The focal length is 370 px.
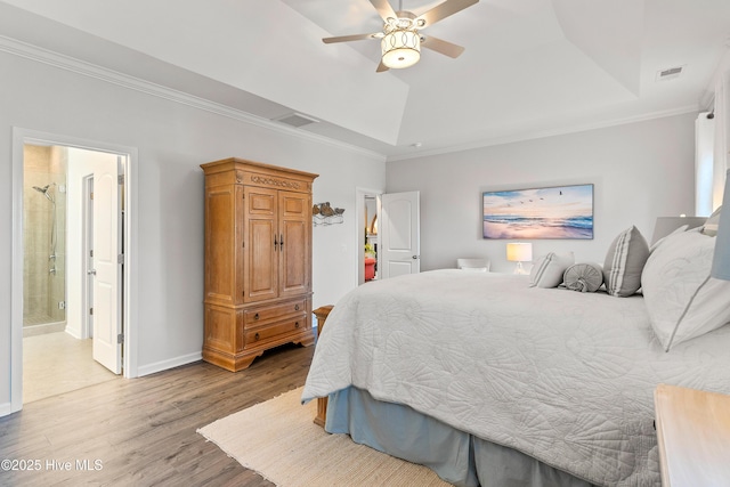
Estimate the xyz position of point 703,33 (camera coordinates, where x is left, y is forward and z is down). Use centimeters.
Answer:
(-241, 261, -149)

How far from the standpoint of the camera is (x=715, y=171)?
2873mm

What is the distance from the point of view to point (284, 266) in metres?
3.91

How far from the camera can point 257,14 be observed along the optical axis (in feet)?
9.90

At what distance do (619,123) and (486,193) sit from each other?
174cm

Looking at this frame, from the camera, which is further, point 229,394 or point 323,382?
point 229,394

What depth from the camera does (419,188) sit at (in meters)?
6.02

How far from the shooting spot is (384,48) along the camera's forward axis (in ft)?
9.18

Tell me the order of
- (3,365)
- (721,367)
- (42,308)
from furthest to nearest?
(42,308) > (3,365) > (721,367)

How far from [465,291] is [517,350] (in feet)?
1.73

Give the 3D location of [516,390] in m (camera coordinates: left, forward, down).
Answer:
(-0.64, 1.55, 0.62)

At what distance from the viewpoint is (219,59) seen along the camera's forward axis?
3.11m

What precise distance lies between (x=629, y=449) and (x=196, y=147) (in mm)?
3934

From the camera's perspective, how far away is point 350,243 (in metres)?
5.55

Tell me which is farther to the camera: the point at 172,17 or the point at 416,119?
the point at 416,119

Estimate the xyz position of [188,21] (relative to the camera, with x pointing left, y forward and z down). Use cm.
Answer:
(133, 276, -167)

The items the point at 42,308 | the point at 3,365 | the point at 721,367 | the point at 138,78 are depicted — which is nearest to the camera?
the point at 721,367

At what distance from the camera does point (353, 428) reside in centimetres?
215

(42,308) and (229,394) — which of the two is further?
(42,308)

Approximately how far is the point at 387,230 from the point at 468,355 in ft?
14.8

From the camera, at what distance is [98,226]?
11.7ft

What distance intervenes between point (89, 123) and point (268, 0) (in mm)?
1759

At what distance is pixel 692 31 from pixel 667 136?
6.36 ft
